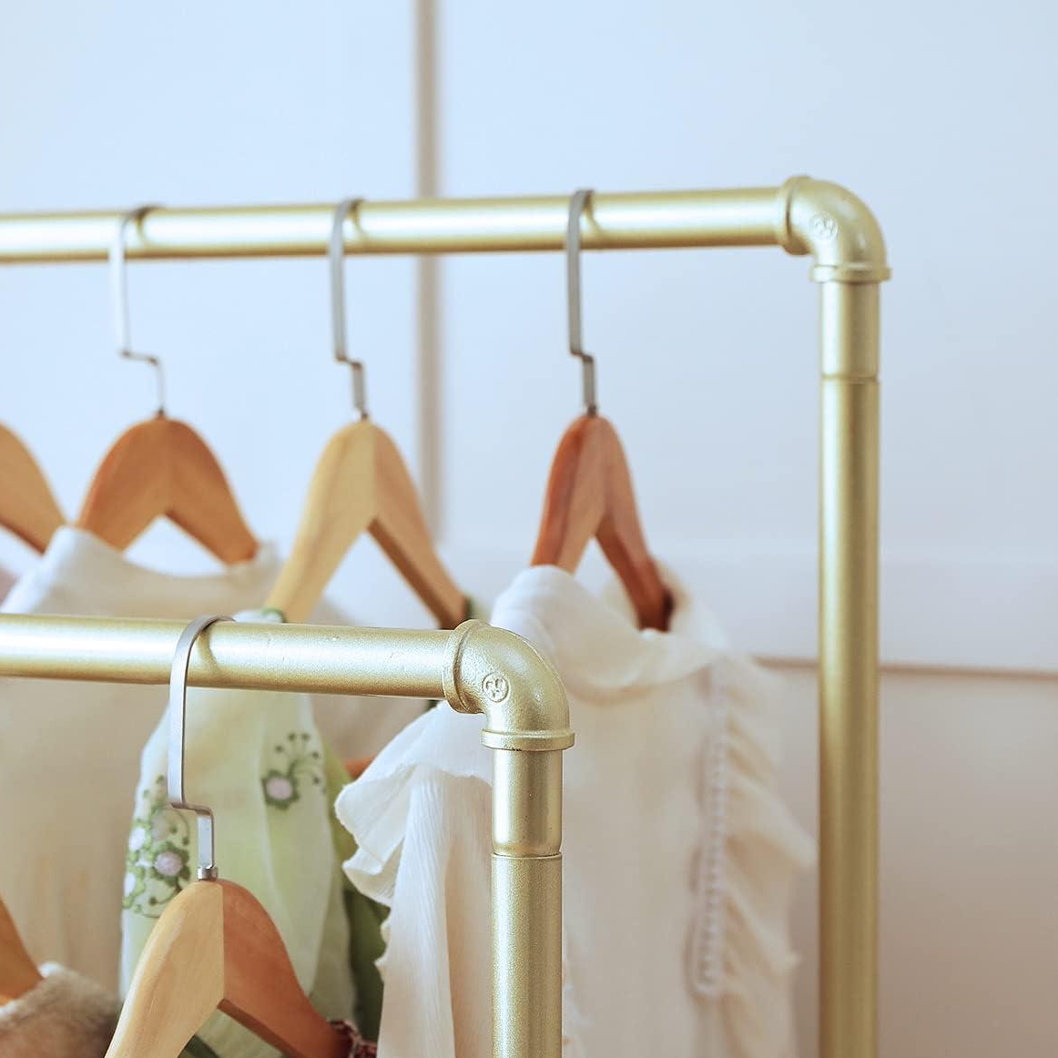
**Question:** What's the span of the gold pipe fitting seen at <506, 688> along its longest direction in cm? Leave out the unit.
**Answer:** 5.5

**Question:** Which of the white blouse seen at <35, 778> and the gold pipe fitting seen at <506, 688> is the camera farther from?
**Answer:** white blouse

**Question:** Work out how long the metal s-hook seen at <180, 745> is. Report lengths in cm. Leave out the unit.
**Answer:** 9.2

